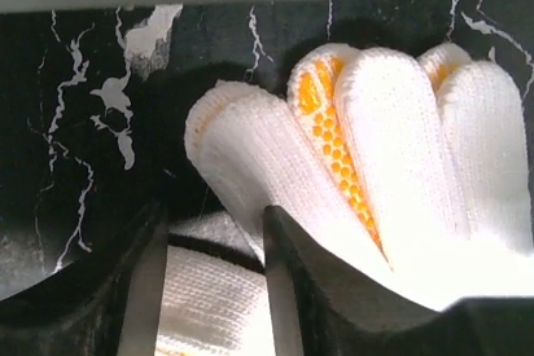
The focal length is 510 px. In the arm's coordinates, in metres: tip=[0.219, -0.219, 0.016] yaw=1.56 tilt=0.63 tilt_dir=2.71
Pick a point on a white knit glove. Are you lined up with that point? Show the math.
White knit glove: pixel (392, 154)
Where the gripper would land if it went straight down: (207, 207)
Error right in the picture ≈ 0.050 m
Error up in the picture ≈ 0.019 m
Picture right, in the arm's axes = (cos(yaw), sin(yaw)) = (cos(1.56), sin(1.56)) = (0.011, 1.000)
Picture up, in the arm's axes = (-sin(yaw), cos(yaw)) = (-1.000, 0.011)
Move = error right · picture right + error up · picture up = 0.050 · (0.011, 1.000) + 0.019 · (-1.000, 0.011) = (-0.018, 0.050) m
Target = tip + move = (0.219, -0.219) + (-0.018, 0.050) = (0.201, -0.169) m
Distance to move = √((-0.018)² + 0.050²) = 0.053 m
Lined up (within 0.02 m)? 0.053 ≥ 0.02, so no
